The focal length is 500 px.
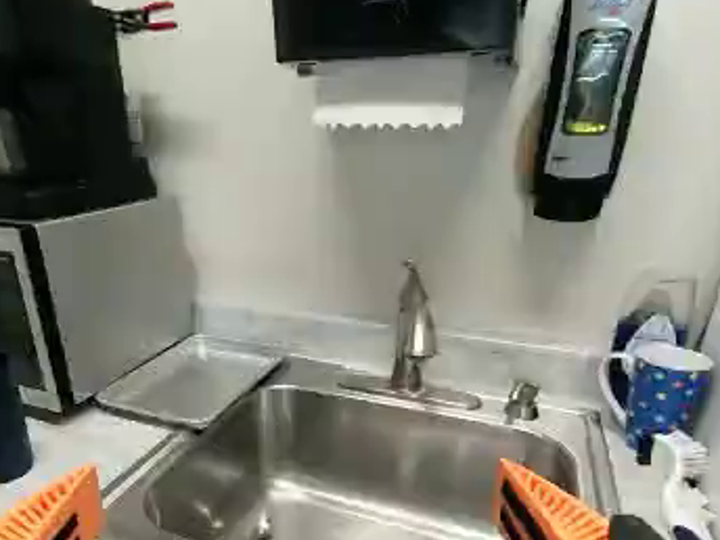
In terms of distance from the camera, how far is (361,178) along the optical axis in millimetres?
892

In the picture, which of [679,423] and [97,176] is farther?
[97,176]

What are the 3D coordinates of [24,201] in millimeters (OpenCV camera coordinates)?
(-476, -98, 680)

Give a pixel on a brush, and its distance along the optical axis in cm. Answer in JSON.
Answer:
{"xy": [695, 520], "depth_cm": 56.5}

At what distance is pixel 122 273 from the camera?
0.827m

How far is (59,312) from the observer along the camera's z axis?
2.238ft

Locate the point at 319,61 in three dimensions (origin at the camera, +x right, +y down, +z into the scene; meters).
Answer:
(-0.055, -0.254, 0.677)

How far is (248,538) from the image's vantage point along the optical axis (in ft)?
2.436

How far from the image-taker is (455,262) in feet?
2.894

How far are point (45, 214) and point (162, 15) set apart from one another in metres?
0.431

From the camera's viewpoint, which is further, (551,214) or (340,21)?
(551,214)

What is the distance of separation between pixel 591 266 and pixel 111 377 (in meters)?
0.797

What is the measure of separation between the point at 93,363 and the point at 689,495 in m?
0.850

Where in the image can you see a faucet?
(415, 325)

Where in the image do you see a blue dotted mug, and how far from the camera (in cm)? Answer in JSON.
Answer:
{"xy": [668, 388], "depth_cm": 68.4}

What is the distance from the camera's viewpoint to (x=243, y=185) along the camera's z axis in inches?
37.51

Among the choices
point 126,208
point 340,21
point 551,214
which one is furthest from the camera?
point 126,208

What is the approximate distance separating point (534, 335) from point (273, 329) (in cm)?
47.2

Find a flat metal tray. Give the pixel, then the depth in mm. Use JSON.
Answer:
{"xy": [191, 379], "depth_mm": 842}

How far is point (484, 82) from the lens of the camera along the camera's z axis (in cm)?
81.3

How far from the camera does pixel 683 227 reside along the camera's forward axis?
781 millimetres
